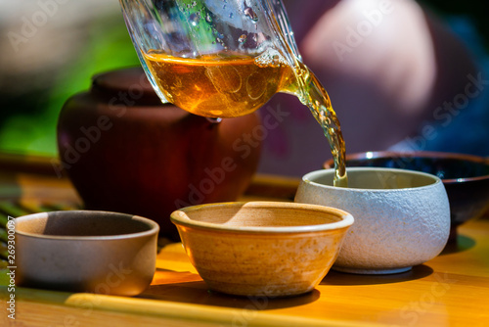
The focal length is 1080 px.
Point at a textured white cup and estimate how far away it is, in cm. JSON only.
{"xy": [383, 216], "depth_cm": 48.4}
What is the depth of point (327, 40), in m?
0.714
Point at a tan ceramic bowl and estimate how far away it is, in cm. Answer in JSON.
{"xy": [261, 245], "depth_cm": 43.6}
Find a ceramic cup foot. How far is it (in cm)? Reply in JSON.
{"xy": [372, 270], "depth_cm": 50.2}
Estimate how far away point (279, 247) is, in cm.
43.7
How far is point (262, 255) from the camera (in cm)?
43.8
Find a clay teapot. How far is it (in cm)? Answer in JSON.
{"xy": [152, 150], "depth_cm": 54.8}
